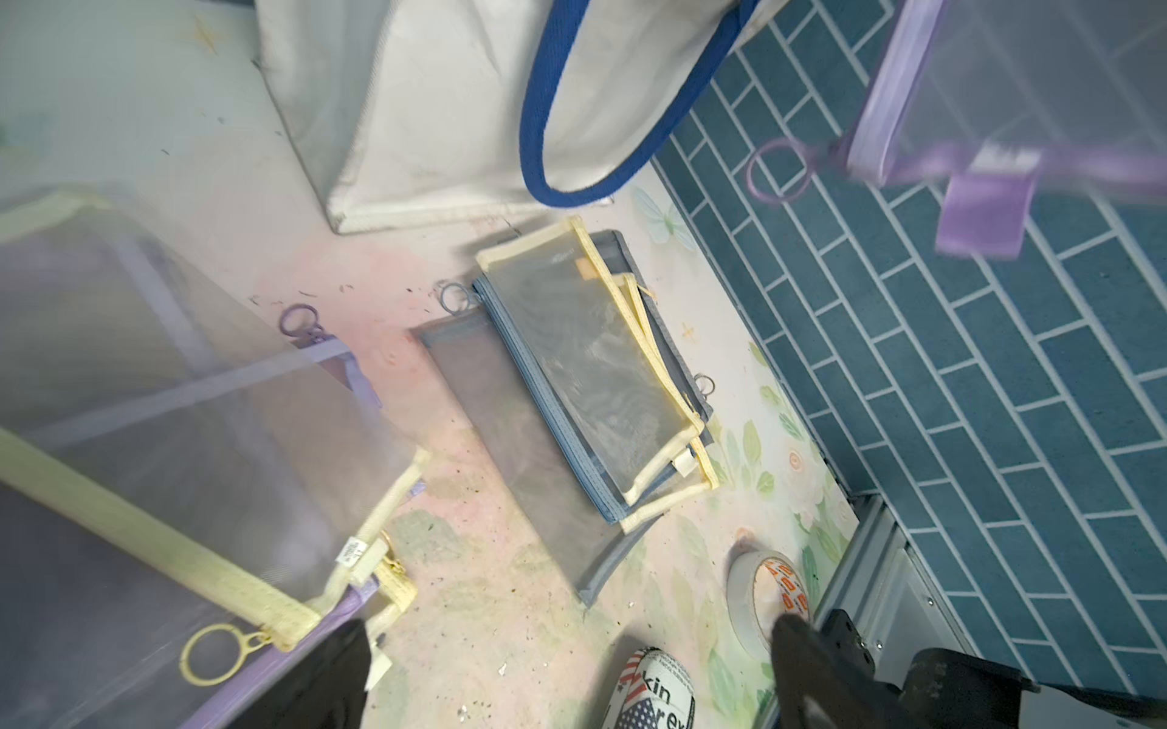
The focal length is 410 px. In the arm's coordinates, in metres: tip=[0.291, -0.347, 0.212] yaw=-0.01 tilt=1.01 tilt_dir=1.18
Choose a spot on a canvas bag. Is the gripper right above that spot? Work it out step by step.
Canvas bag: pixel (419, 92)
Where the gripper would land: (404, 606)
Gap right in the image ≈ -0.056 m (measured parallel to the ground, though from here the point appears right of the landing spot)
Gap up in the image ≈ 0.262 m
Image right, in the arm's axes = (cos(yaw), sin(yaw)) = (cos(-0.01), sin(-0.01)) = (1.000, -0.010)
Image up, in the arm's axes = (-sin(yaw), cos(yaw)) = (0.010, 1.000)
Move = gap right · image right + gap up · image up = -0.056 · (1.000, -0.010) + 0.262 · (0.010, 1.000) = (-0.053, 0.263) m
Target = tip + move = (0.291, -0.347) + (-0.053, 0.263) = (0.238, -0.084) m
Length of the move = √((-0.053)² + 0.263²) = 0.268 m
Lined up (within 0.02 m)? 0.268 ≥ 0.02, so no
